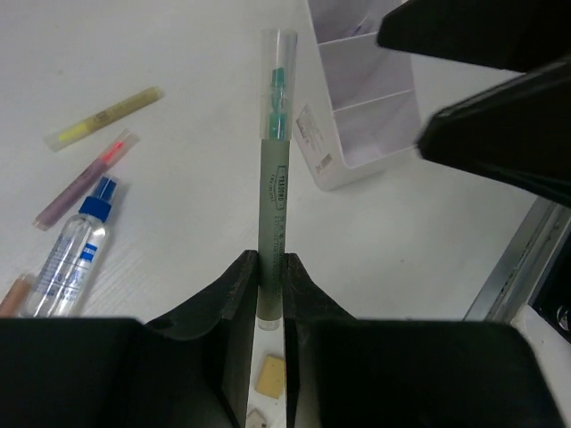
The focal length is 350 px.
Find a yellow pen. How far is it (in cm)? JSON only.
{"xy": [103, 119], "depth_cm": 33.4}
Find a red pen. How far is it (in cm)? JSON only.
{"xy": [85, 178], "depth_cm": 31.6}
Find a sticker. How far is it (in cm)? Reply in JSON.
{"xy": [312, 137], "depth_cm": 34.5}
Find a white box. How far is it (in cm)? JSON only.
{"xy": [357, 170], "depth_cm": 32.9}
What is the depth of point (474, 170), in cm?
9.6
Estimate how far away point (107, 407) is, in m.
0.031
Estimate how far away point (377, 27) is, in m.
0.327
